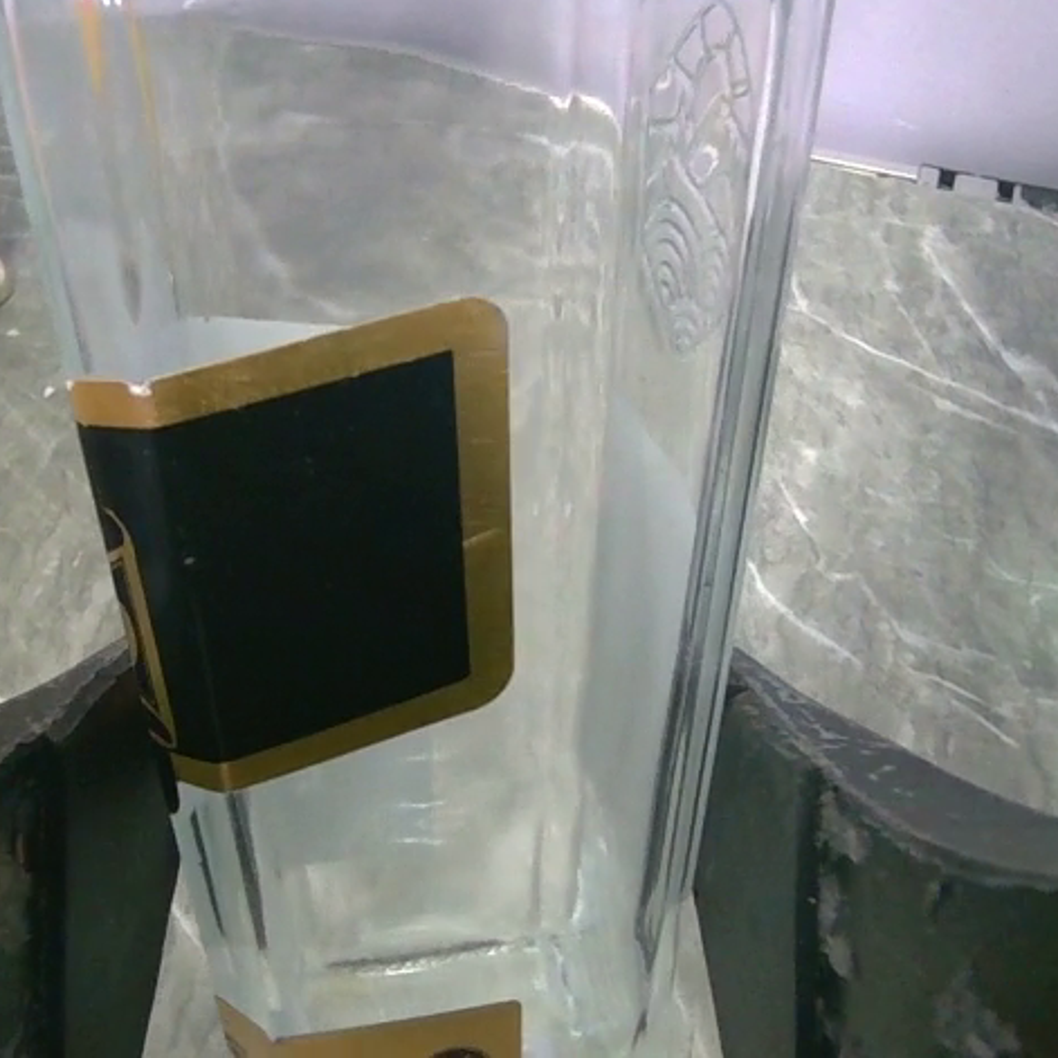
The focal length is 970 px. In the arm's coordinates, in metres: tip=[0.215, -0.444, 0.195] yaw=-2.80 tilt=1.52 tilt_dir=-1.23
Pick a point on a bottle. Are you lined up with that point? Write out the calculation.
Bottle: pixel (497, 374)
Where the gripper would land if it went straight down: (493, 934)
Offset right in the image ≈ 0.011 m
Offset up in the image ≈ -0.010 m, after correcting for the viewing angle (in raw pixels, the point is above the landing spot)
Image right, in the arm's axes = (cos(yaw), sin(yaw)) = (cos(-2.80), sin(-2.80)) = (-0.942, -0.335)
Image up, in the arm's axes = (-sin(yaw), cos(yaw)) = (0.335, -0.942)
Move = offset right × image right + offset up × image up = 0.011 × (-0.942, -0.335) + (-0.010) × (0.335, -0.942) = (-0.014, 0.006) m
Target = tip + move = (0.215, -0.444) + (-0.014, 0.006) = (0.201, -0.438) m
Length of the move = √((-0.014)² + 0.006²) = 0.015 m
Lined up (within 0.02 m)? 0.015 < 0.02, so yes
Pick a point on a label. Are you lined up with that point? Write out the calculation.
Label: pixel (299, 463)
Where the gripper would land if it went straight down: (493, 934)
Offset right in the image ≈ -0.007 m
Offset up in the image ≈ -0.019 m, after correcting for the viewing angle (in raw pixels, the point is above the landing spot)
Image right, in the arm's axes = (cos(yaw), sin(yaw)) = (cos(-2.80), sin(-2.80)) = (-0.942, -0.335)
Image up, in the arm's axes = (-sin(yaw), cos(yaw)) = (0.335, -0.942)
Move = offset right × image right + offset up × image up = -0.007 × (-0.942, -0.335) + (-0.019) × (0.335, -0.942) = (0.000, 0.020) m
Target = tip + move = (0.215, -0.444) + (0.000, 0.020) = (0.215, -0.424) m
Length of the move = √(0.000² + 0.020²) = 0.02000 m
Lined up (within 0.02 m)? 0.02000 ≥ 0.02, so no
